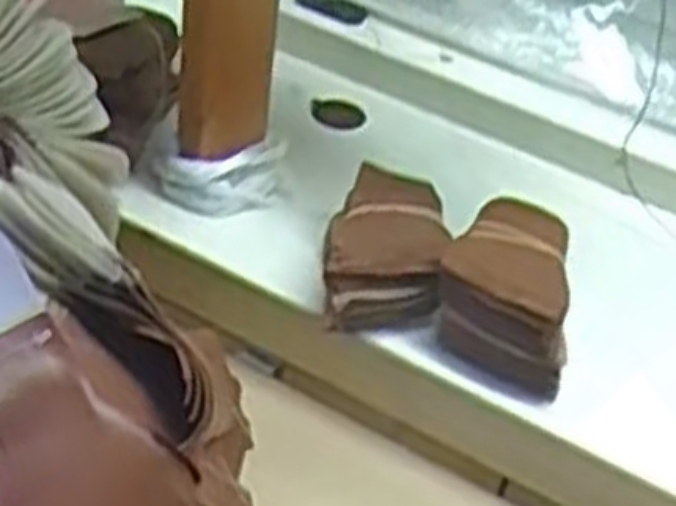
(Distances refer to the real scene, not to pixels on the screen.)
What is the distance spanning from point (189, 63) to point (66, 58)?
0.208 feet

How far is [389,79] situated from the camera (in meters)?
0.79

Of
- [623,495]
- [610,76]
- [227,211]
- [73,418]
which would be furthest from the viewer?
[610,76]

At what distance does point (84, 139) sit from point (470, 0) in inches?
12.11

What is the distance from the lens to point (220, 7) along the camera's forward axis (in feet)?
2.00

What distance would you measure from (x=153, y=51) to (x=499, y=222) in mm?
216

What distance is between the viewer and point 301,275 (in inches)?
28.55

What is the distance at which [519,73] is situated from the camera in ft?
2.61

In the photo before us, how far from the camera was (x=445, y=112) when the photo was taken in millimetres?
777

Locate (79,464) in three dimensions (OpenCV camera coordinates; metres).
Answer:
(-0.103, 0.084, 0.490)

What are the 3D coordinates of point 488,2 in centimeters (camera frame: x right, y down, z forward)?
(9.7, -16.3, 81.2)

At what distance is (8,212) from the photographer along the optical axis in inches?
20.97

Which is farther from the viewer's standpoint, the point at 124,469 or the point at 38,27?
the point at 38,27

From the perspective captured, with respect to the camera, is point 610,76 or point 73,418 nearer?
point 73,418

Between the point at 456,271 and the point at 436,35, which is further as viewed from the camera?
the point at 436,35

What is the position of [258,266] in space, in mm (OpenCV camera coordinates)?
(-45, 8, 707)

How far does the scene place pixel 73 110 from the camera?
0.63 m

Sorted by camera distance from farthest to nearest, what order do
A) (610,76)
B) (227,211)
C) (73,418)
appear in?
(610,76)
(227,211)
(73,418)

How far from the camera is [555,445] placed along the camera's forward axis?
608 mm

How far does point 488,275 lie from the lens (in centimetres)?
59.4

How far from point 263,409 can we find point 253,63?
7.06 inches

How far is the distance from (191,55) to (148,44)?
0.218 ft
